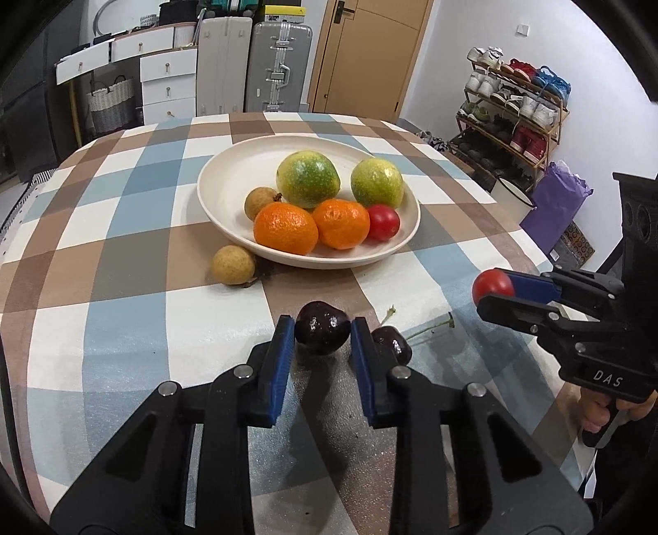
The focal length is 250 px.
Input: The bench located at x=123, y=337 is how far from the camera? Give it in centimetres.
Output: 12.8 cm.
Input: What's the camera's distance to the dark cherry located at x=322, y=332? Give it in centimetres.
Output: 12.4 cm.
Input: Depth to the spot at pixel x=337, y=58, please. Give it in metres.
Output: 1.774 m.
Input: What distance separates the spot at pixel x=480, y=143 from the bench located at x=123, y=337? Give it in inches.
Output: 83.2 in.
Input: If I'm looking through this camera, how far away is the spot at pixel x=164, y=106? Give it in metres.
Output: 1.233 m.
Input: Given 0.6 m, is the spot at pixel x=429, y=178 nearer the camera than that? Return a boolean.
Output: True
